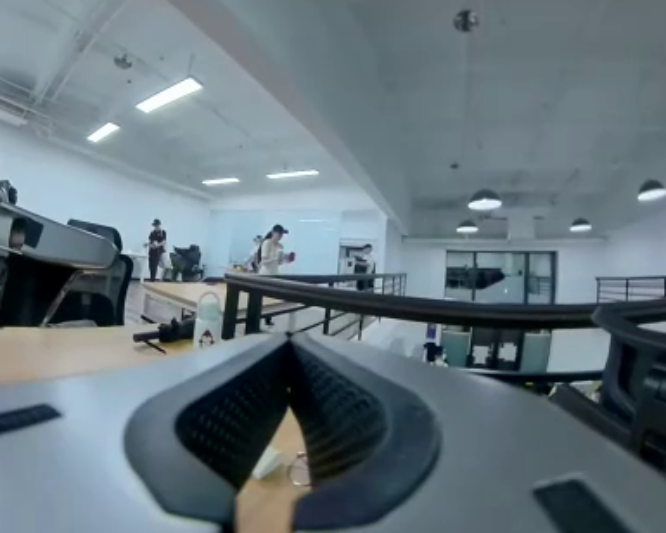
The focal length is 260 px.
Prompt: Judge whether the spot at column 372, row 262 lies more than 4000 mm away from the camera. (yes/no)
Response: Yes.

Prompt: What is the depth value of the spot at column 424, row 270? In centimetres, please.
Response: 612.6 cm.

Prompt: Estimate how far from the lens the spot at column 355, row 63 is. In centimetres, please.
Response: 218.9 cm, roughly.

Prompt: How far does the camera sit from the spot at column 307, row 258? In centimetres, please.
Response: The camera is 569.4 cm from the spot at column 307, row 258.

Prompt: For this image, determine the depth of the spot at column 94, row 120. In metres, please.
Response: I'd say 3.286 m.

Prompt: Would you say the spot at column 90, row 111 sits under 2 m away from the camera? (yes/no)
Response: No.

